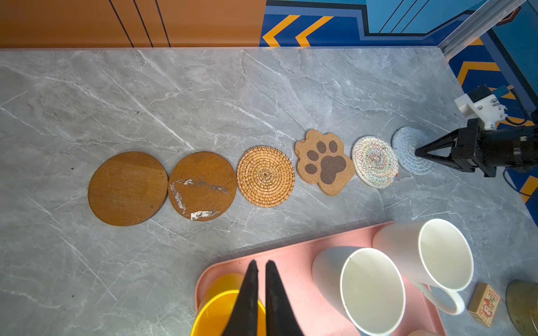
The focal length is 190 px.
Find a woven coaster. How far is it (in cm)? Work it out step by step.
Position in the image: (372, 153)
Edge pixels: (366, 136), (384, 187)
Apparent span = √((384 − 366)² + (187 − 136)²) = 54 px
Real span ≈ 10.5 cm
Depth = focal length × real span ÷ apparent span = 190 × 10.5 ÷ 54 = 36.9 cm
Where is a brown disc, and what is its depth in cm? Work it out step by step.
Position in the image: (129, 180)
Edge pixels: (127, 152), (127, 225)
Apparent span = 225 − 152 = 73 px
Real span ≈ 10.8 cm
Depth = focal length × real span ÷ apparent span = 190 × 10.8 ÷ 73 = 28.1 cm
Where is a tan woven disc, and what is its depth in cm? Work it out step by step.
Position in the image: (266, 173)
Edge pixels: (256, 205), (275, 148)
Apparent span = √((275 − 256)² + (205 − 148)²) = 60 px
Real span ≈ 10.5 cm
Depth = focal length × real span ÷ apparent span = 190 × 10.5 ÷ 60 = 33.2 cm
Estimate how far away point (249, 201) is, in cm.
32.7
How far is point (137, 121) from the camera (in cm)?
33.4
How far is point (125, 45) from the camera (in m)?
0.393
